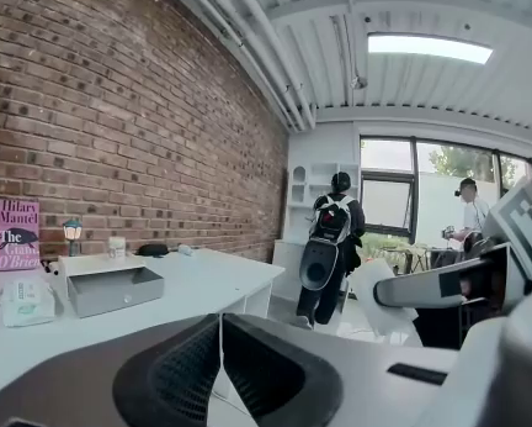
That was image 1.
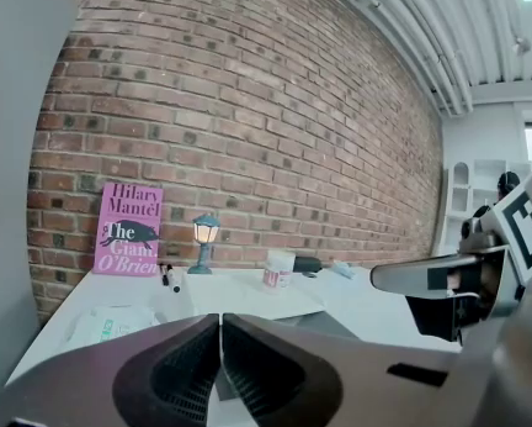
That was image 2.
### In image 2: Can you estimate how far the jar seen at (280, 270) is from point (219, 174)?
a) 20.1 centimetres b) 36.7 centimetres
b

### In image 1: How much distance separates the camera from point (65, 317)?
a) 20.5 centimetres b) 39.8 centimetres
a

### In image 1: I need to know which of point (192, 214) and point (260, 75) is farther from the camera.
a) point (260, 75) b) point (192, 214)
a

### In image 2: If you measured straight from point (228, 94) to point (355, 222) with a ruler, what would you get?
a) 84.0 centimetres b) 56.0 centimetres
a

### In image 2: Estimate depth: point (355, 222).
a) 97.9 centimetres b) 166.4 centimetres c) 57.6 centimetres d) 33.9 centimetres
a

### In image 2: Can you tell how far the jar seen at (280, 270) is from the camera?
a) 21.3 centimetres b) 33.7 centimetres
b

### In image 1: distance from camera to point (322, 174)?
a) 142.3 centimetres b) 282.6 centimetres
b

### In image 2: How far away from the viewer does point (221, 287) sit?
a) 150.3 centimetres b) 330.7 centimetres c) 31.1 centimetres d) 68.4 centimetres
c

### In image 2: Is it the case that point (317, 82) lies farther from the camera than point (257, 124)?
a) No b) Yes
b

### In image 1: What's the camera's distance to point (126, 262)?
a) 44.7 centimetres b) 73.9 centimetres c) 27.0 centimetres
a

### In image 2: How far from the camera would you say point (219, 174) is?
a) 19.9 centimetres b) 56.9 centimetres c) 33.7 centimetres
b

